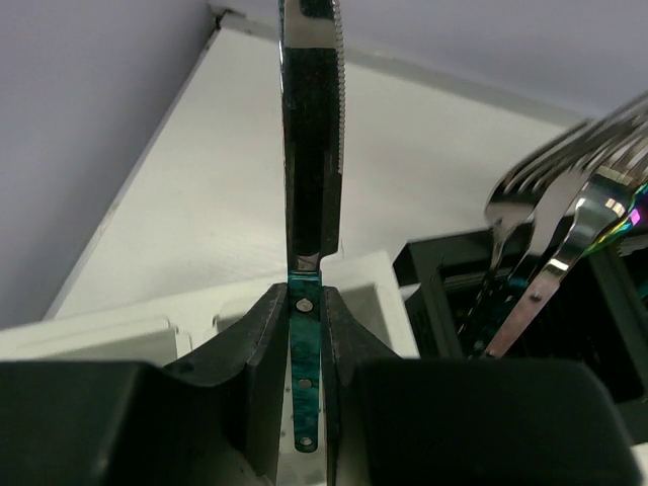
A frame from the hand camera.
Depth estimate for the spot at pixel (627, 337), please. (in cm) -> about 17.7 cm
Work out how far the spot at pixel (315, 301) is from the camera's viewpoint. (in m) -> about 0.139 m
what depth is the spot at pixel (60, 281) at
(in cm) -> about 34.0 cm
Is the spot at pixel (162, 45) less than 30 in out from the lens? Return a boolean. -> true
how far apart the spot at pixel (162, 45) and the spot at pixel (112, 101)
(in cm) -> about 8.5 cm
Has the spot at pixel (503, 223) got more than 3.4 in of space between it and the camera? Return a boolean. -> true
